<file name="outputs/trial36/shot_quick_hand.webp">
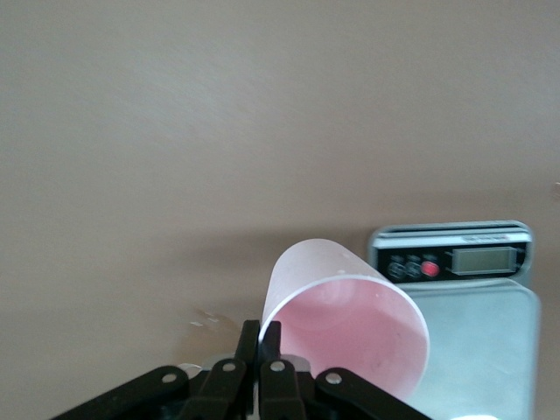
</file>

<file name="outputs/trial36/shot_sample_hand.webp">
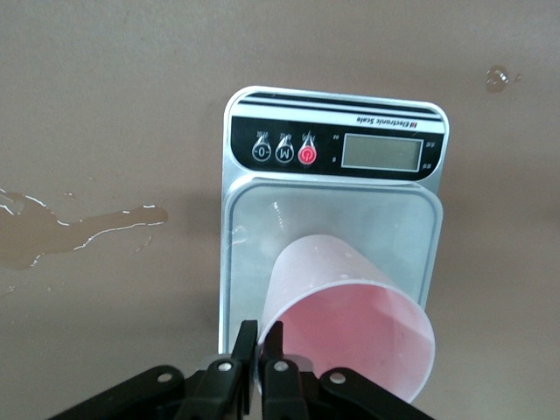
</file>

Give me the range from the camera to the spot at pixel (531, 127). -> About 249 mm from the camera.
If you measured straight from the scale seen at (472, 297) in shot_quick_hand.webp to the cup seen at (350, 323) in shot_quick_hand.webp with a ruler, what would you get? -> About 138 mm, straight-line.
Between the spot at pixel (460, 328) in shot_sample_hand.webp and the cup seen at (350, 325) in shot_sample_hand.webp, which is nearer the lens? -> The cup seen at (350, 325) in shot_sample_hand.webp sits closer.
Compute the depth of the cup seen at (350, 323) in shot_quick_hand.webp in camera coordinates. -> 213 mm, roughly.
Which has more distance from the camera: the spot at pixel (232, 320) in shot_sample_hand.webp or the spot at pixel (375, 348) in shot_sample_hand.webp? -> It's the spot at pixel (232, 320) in shot_sample_hand.webp.
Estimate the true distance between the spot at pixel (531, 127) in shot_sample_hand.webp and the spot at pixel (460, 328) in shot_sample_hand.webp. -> About 173 mm apart.
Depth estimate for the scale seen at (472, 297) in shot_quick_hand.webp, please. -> I'd estimate 284 mm.
